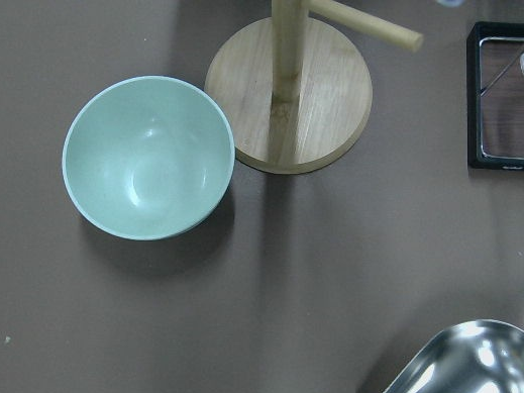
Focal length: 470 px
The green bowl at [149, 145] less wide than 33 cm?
yes

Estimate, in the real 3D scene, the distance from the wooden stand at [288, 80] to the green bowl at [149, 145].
~13.2 cm

